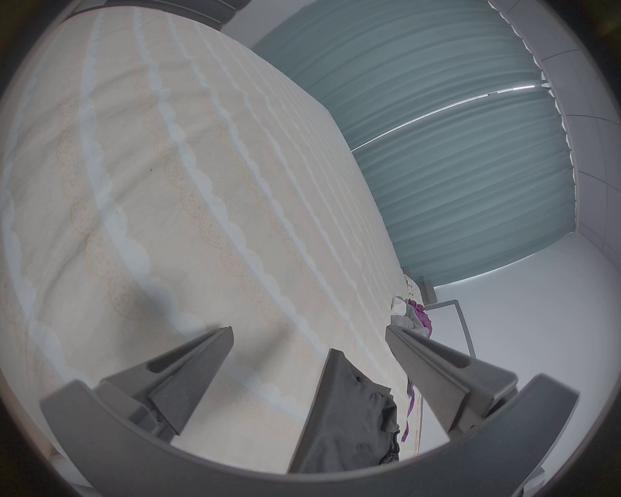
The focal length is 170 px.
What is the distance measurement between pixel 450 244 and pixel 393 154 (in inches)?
40.63

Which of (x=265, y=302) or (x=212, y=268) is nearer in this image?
(x=212, y=268)

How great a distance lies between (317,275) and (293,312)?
0.071m

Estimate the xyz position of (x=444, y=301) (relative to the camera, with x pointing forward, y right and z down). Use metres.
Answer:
(1.394, 1.386, 0.539)

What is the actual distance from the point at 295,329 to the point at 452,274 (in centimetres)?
207.8

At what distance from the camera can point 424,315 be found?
592 mm

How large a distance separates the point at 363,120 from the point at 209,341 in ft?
5.477

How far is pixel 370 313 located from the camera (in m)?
0.365

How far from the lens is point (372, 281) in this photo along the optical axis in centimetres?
44.8

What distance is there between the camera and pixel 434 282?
163.8 cm

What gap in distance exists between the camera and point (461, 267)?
141.1 cm

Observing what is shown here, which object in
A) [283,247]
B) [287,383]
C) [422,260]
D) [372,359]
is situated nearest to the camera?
[287,383]

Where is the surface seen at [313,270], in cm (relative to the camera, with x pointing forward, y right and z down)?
(22.6, 0.5, 2.8)

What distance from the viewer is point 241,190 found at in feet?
0.526

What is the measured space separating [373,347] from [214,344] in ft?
1.158

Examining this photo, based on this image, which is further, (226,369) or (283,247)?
(283,247)

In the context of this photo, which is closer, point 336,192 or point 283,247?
point 283,247

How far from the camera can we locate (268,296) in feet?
0.497

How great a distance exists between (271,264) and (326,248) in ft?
0.417

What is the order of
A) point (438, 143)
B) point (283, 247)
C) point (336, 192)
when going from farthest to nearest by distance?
point (438, 143) > point (336, 192) > point (283, 247)

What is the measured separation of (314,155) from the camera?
374mm

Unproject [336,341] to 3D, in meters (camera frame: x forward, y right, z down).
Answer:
(0.220, 0.039, 0.132)

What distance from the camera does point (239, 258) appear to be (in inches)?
5.43
